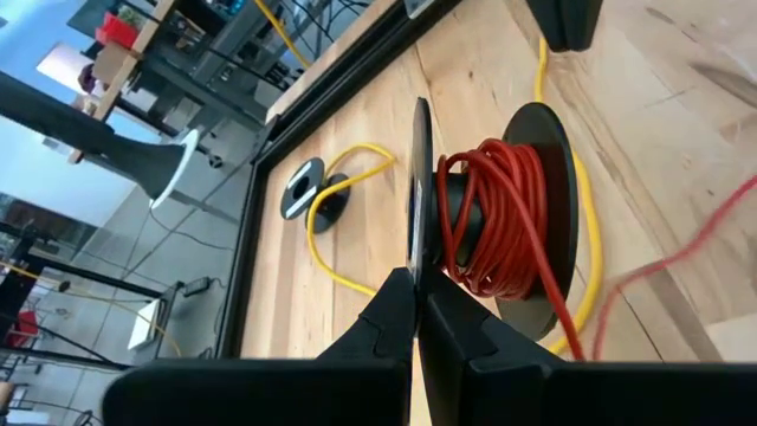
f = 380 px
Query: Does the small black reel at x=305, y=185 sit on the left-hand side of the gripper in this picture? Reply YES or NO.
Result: YES
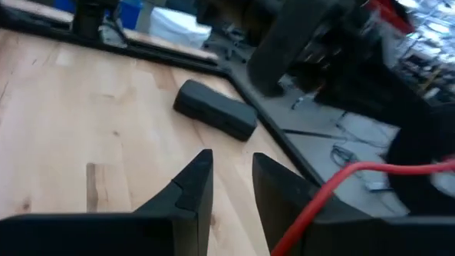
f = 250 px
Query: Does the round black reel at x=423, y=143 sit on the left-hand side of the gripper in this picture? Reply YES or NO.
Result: NO
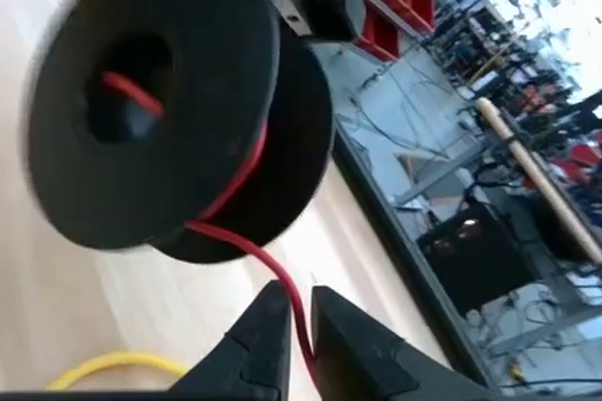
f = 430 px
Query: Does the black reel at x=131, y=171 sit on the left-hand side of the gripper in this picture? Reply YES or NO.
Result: YES
